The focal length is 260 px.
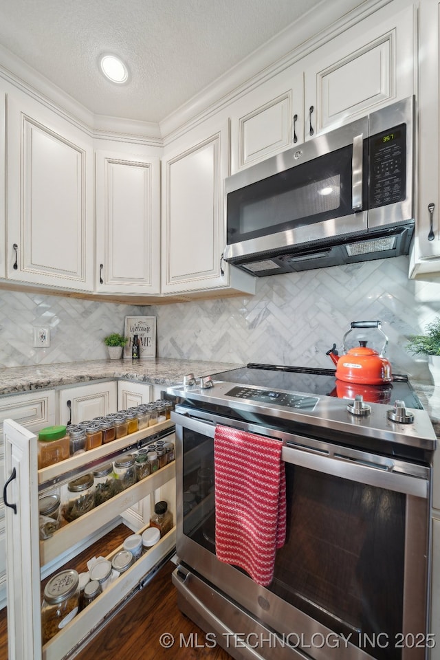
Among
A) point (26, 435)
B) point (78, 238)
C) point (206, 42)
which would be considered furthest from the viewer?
point (78, 238)

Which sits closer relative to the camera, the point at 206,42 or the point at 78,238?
the point at 206,42

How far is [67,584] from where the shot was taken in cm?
76

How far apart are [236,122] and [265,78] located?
0.22 metres

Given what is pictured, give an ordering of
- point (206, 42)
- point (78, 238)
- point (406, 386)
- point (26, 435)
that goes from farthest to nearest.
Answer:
point (78, 238) → point (206, 42) → point (406, 386) → point (26, 435)

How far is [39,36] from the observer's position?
1.20 metres

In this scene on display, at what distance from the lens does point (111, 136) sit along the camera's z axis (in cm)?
173

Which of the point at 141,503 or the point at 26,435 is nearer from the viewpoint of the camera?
the point at 26,435

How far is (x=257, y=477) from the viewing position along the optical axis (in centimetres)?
75

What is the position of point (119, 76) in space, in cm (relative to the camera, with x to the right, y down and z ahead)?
(-53, -135, 139)

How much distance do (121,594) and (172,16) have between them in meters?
2.15

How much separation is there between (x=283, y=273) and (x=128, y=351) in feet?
4.55

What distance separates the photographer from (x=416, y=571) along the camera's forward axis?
567 mm

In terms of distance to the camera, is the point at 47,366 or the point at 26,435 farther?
the point at 47,366

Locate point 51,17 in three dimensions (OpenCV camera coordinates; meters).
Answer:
(-0.73, -1.35, 1.12)

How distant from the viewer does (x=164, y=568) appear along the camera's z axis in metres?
1.29

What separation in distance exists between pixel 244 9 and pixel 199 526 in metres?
2.10

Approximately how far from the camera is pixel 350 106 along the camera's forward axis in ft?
3.35

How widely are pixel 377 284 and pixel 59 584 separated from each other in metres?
1.64

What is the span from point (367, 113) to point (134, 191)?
4.54 ft

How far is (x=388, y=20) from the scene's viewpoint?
37.7 inches

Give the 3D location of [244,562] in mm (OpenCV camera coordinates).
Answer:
(77, 732, 816)

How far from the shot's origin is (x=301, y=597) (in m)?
0.75
